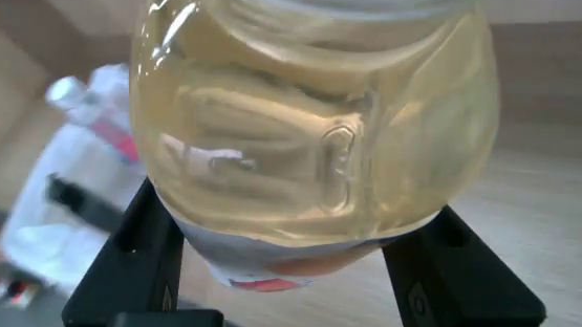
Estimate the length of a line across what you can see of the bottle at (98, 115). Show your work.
Physical size ~ 4.7 cm
Edge pixels: (89, 129), (109, 102)
Size in the image = sqrt((109 - 89)**2 + (129 - 102)**2) = 34 px
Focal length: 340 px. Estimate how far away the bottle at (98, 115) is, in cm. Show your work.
Depth = focal length * physical size / size in the image = 340 * 4.7 / 34 = 47.0 cm
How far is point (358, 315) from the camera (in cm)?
36.3
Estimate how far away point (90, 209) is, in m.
0.475
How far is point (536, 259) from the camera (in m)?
0.330
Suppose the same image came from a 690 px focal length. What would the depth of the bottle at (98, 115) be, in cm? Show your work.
Depth = focal length * physical size / size in the image = 690 * 4.7 / 34 = 95.4 cm
